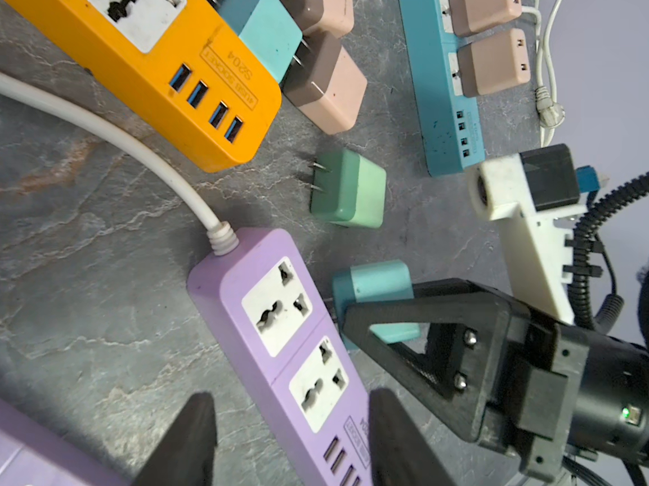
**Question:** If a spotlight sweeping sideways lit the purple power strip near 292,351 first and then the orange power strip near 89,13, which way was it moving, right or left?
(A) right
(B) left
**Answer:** B

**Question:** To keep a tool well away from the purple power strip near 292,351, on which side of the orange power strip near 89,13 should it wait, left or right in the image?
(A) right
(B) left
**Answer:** B

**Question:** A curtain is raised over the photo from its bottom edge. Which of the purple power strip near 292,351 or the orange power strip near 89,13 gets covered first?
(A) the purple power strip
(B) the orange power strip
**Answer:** A

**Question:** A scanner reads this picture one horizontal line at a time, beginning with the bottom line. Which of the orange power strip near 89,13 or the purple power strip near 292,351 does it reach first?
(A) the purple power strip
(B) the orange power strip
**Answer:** A

